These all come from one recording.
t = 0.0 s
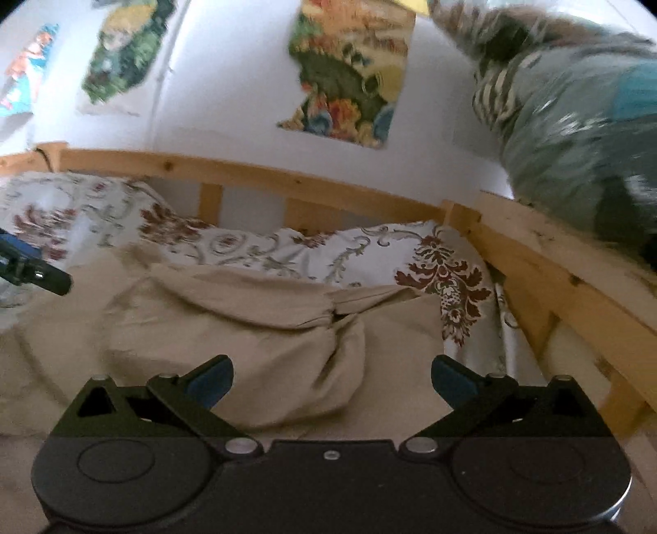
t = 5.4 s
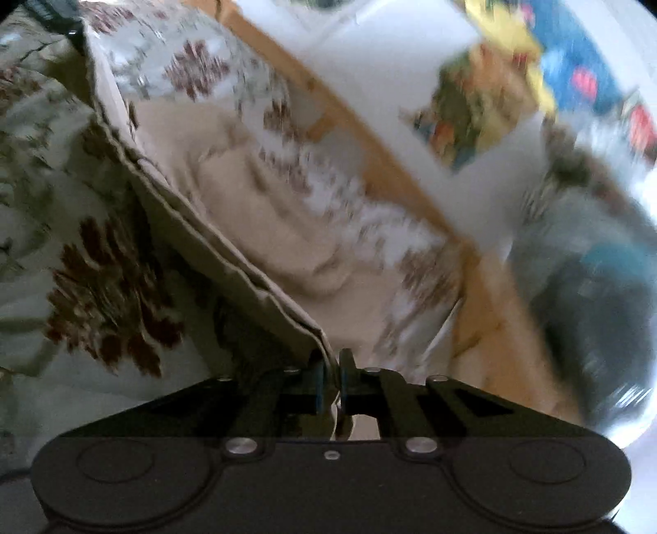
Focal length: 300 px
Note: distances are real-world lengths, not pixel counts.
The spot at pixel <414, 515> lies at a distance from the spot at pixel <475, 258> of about 34.8 inches.
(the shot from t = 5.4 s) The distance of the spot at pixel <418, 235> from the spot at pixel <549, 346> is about 16.0 inches.
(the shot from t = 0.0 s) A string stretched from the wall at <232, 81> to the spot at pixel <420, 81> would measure 16.6 inches.
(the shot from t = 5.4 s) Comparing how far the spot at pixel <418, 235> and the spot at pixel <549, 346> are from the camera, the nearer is the spot at pixel <549, 346>.
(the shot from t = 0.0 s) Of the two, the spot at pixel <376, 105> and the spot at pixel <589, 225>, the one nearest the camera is the spot at pixel <589, 225>.
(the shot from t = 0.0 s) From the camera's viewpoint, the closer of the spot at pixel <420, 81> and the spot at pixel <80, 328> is the spot at pixel <80, 328>.
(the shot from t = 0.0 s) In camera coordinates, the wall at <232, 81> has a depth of 22.0 inches.
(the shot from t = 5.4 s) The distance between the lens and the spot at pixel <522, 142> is 28.3 inches.
